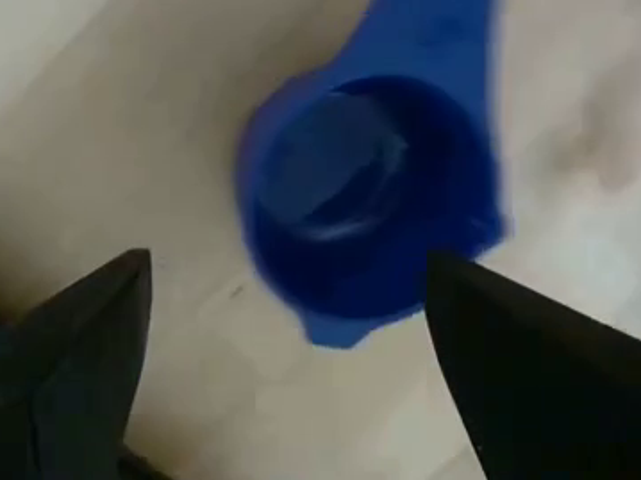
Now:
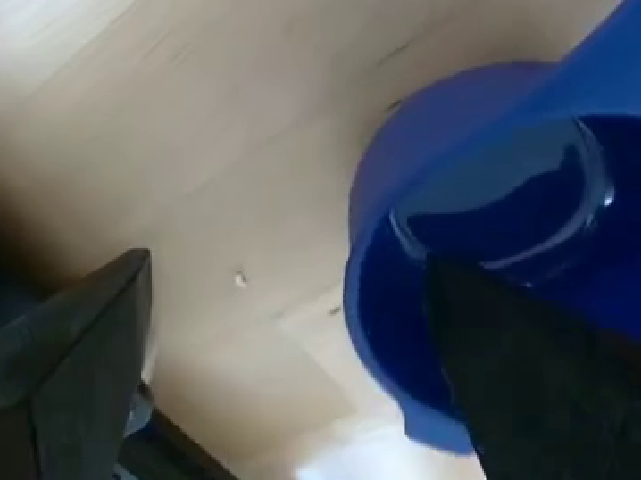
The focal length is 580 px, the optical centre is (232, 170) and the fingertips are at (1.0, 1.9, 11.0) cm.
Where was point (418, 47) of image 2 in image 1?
[259, 69]
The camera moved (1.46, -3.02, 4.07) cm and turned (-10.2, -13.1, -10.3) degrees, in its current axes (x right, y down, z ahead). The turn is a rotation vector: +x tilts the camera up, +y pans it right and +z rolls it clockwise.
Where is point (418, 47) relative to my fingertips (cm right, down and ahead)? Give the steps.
In image 1: (259, 69)
Lens distortion: small
Without the rotation = (259, 69) rotated by (10.2, 13.1, 10.3) degrees = (430, -29)
Parallax in y = -29 - 47 = -76 px
Pixels from centre = -29 - 170 = -199 px
Depth = (focal length * move down - pixels from centre * move ahead) / parallax = (580 * (-3.02) - (-199) * 4.07) / (-76) = (-1751.6 - (-809.93)) / (-76) = -941.67 / (-76) = 12.4 cm
Right of the camera = (x - centre x) * depth / focal length = (418 - 232) * 12.4 / 580 = 4.0 cm
Down from the camera = (y - centre y) * depth / focal length = (47 - 170) * 12.4 / 580 = -2.6 cm
From the fingertips = (right, down, depth) - fingertips = (4.0, -2.6, 12.4) - (1.0, 1.9, 11.0) = (3.0, -4.5, 1.4) cm
Between the fingers? no
